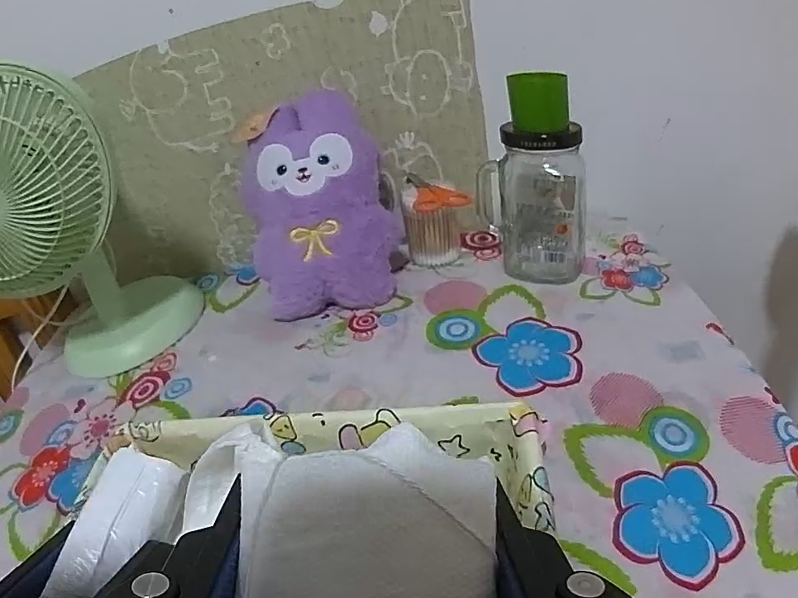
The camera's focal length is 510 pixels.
Could the gripper sweep through the whole left half of the photo and hit the green desk fan at (4, 172)?
yes
If the green desk fan at (4, 172) were shoved sideways into the purple plush toy at (326, 239), which side of the green desk fan at (4, 172) would take the hit, left or right, as the camera sees it?
right
